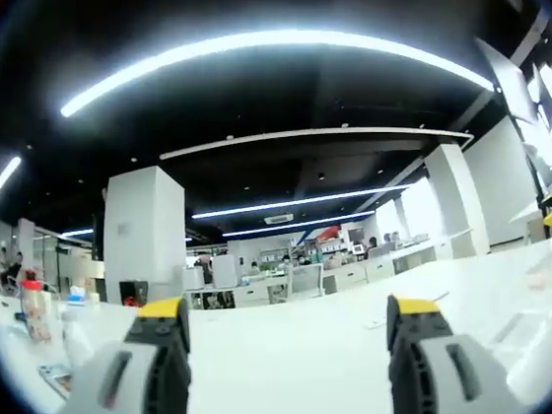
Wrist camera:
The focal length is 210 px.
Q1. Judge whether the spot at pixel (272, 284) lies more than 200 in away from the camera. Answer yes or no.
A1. no

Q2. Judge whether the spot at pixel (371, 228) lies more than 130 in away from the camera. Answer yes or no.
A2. yes

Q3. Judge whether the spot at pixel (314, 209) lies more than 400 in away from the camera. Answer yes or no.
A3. no

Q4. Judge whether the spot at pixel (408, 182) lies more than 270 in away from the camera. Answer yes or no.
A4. no

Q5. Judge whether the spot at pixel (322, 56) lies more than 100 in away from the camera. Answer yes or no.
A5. no

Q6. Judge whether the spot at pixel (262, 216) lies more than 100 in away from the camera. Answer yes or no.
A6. yes

